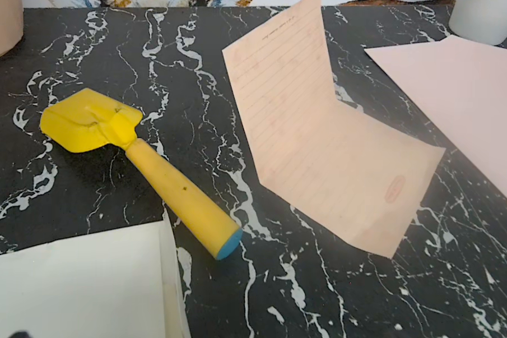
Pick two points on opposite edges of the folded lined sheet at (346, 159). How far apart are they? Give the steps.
Real span ≈ 17.9 cm
Edge pixels: (248, 33), (405, 233)
Span in the image = sqrt((405 - 248)^2 + (233 - 33)^2) = 254 px
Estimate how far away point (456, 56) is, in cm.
44.1
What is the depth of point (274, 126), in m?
0.302
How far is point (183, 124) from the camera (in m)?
0.338
